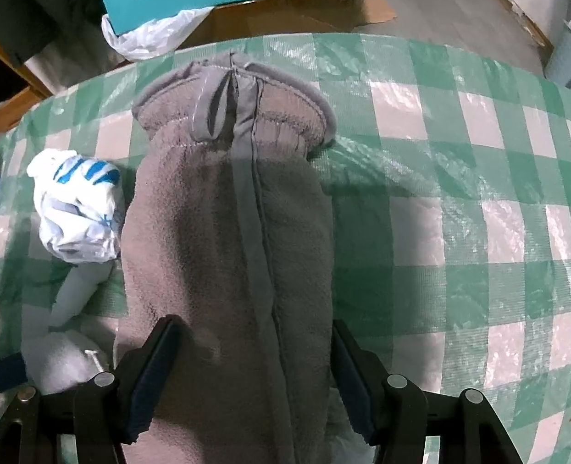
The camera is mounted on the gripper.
Compute the depth of the big grey fleece mitt near <226, 256> in camera coordinates. Give it in mm. A rough figure will do.
95
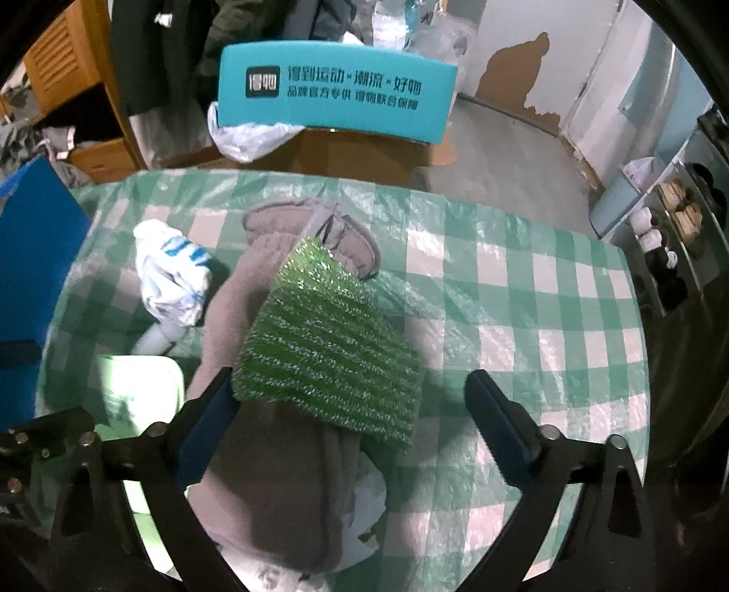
Compute the depth of the teal box near <335, 98> in camera coordinates. Give it in mm. A rough figure will do.
324
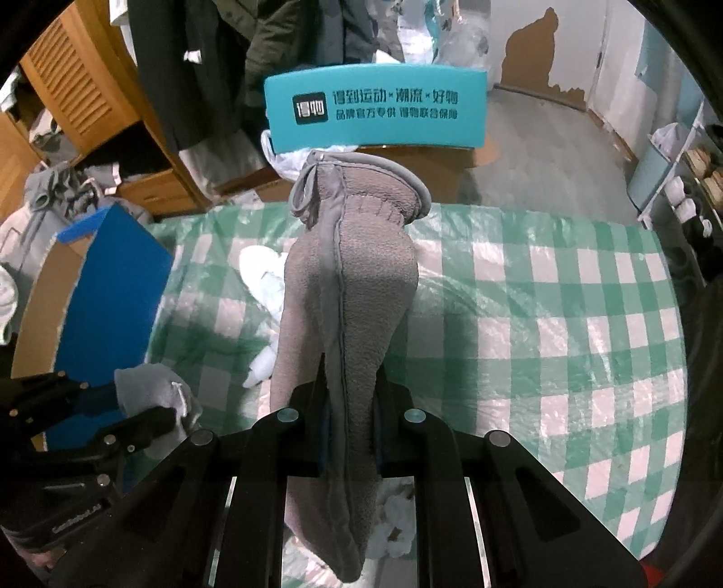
Compute the depth of the checked table near <565, 317> in camera coordinates. Give it in mm. A rough figure will do.
199
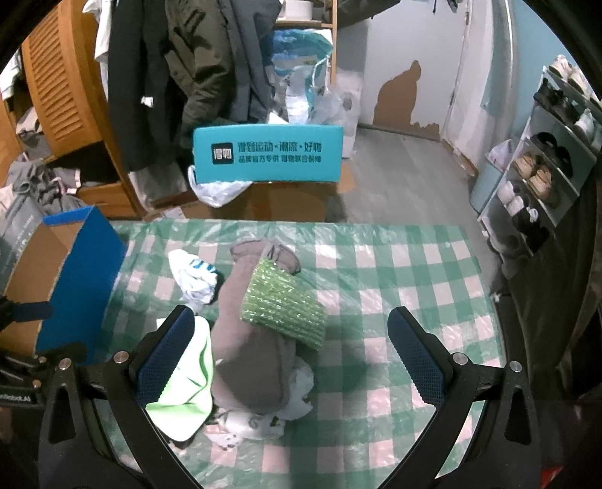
Compute the depth of pixel <173, 234> in camera coordinates. Give it in mm. A rough figure will do.
351
